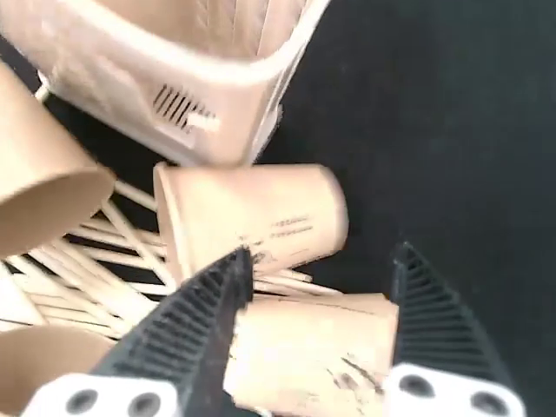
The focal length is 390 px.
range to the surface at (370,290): 10.1 inches
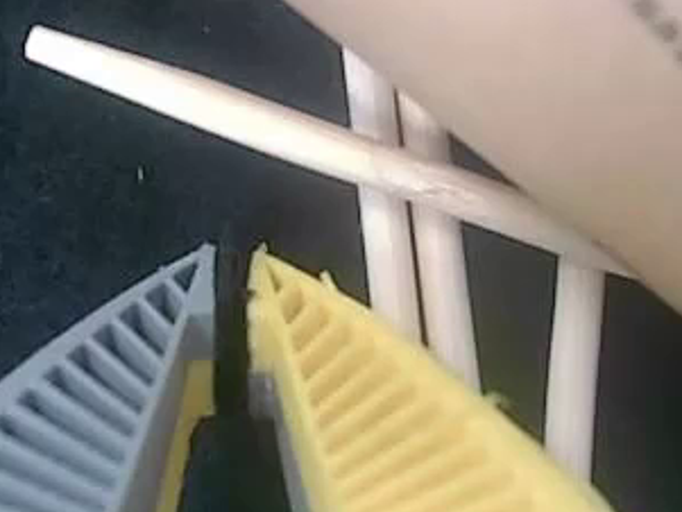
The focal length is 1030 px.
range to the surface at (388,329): 4.4 inches
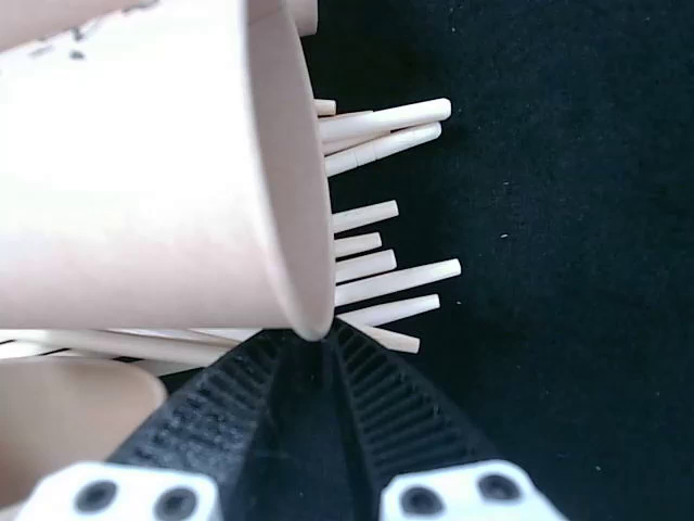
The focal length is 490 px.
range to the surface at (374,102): 6.1 inches
